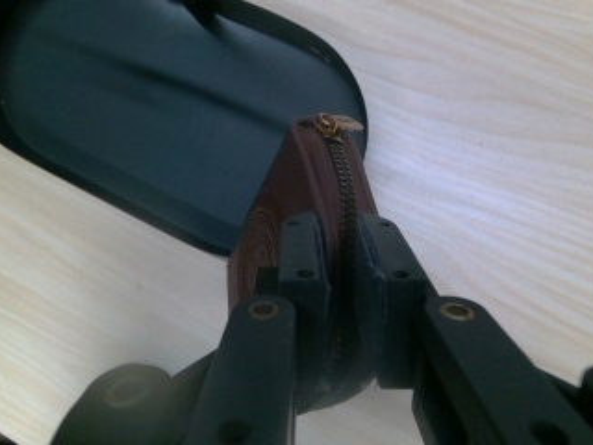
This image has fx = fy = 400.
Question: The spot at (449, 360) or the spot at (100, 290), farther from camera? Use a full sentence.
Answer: When the spot at (449, 360) and the spot at (100, 290) are compared by camera distance, the farther is the spot at (100, 290).

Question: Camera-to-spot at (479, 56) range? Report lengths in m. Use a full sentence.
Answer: The spot at (479, 56) is at a depth of 0.255 m.

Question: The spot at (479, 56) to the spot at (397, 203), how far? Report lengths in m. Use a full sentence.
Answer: The spot at (479, 56) and the spot at (397, 203) sit about 0.107 m from each other.

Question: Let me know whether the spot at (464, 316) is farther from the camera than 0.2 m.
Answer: nope

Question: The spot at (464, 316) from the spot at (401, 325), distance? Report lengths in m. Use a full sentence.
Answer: Going straight from the spot at (464, 316) to the spot at (401, 325) covers 0.013 m.

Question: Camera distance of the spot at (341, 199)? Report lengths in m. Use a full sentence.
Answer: The range from the camera to the spot at (341, 199) is 0.137 m.

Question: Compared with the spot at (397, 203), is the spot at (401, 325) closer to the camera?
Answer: yep

